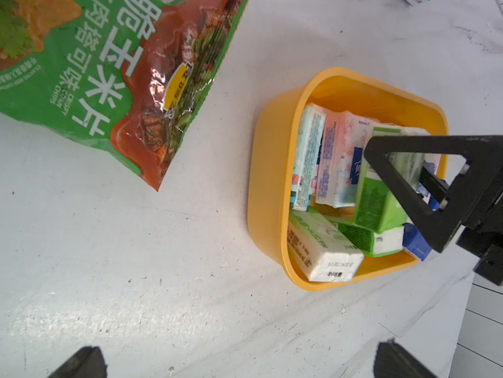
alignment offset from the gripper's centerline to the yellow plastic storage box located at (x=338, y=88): Right: 89 millimeters / up: 52 millimeters.
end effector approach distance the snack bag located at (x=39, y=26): 90 millimeters.
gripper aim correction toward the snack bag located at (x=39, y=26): Left: 90 millimeters / up: 92 millimeters.
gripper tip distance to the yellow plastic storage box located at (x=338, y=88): 215 millimeters.
